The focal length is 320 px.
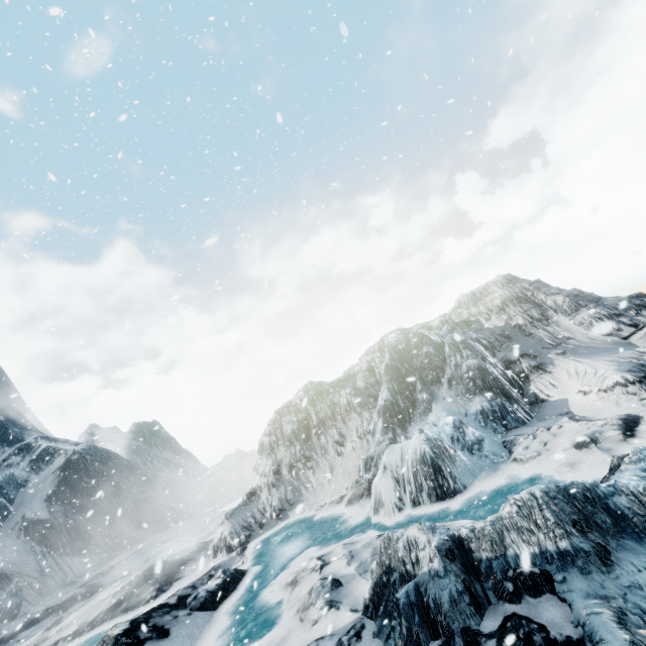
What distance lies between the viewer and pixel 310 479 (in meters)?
15.2

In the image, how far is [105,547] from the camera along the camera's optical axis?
82.4 feet

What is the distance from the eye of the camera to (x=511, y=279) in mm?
17016

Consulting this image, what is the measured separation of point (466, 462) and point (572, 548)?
18.6 feet

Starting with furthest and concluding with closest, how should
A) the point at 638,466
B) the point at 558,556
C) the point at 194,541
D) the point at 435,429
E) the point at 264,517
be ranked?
the point at 194,541 > the point at 264,517 > the point at 435,429 > the point at 638,466 > the point at 558,556

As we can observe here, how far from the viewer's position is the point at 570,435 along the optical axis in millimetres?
7914

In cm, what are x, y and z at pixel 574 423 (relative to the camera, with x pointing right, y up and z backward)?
(650, -259, -834)

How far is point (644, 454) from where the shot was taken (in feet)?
15.4

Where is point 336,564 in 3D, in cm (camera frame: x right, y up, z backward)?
(30, -538, -718)

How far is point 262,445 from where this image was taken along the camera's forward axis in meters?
18.1

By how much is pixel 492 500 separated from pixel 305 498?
897 cm

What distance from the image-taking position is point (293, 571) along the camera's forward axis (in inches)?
328

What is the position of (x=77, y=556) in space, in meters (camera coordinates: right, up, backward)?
(-18.13, -17.24, -23.83)

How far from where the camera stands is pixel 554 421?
9453 mm

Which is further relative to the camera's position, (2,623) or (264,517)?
(2,623)

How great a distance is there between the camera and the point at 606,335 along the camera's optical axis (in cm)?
1271

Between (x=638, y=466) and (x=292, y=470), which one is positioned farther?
(x=292, y=470)

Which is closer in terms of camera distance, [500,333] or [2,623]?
[500,333]

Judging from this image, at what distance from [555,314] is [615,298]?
8.08 ft

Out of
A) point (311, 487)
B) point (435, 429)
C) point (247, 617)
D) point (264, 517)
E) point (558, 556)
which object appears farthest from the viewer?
point (311, 487)

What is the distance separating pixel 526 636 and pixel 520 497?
1.49 m

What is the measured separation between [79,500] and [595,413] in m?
36.5

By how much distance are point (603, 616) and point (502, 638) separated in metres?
0.92
